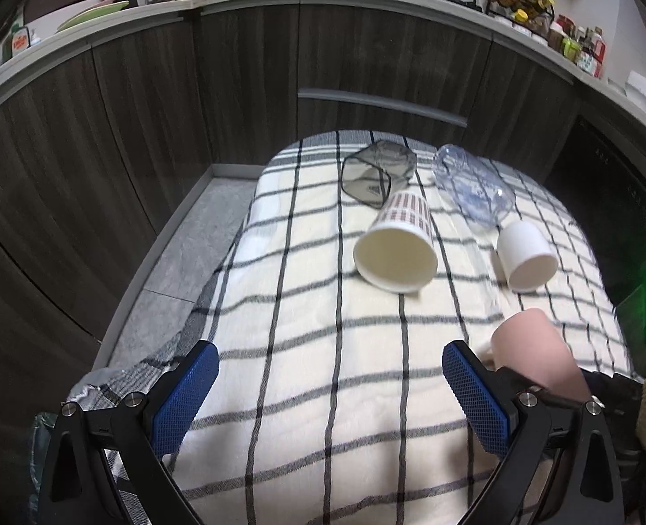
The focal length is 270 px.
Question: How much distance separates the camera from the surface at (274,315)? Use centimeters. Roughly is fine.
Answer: Estimated at 23 cm.

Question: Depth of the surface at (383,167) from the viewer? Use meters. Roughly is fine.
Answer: It's 0.29 m away.

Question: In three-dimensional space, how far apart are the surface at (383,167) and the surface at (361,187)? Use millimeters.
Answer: Estimated: 61 mm.

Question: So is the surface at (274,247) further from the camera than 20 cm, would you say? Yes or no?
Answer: yes

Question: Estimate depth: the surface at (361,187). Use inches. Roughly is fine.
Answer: 14 in or so.

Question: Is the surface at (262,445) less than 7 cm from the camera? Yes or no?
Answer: no

